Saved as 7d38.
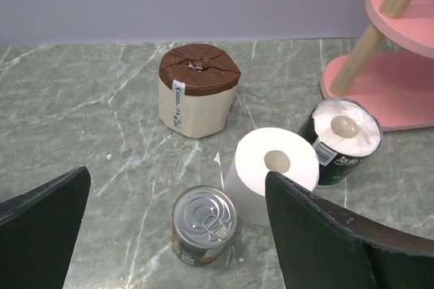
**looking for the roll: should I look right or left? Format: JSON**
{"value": "right"}

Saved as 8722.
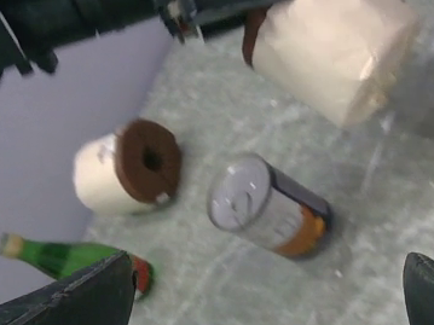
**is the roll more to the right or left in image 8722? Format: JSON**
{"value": "left"}

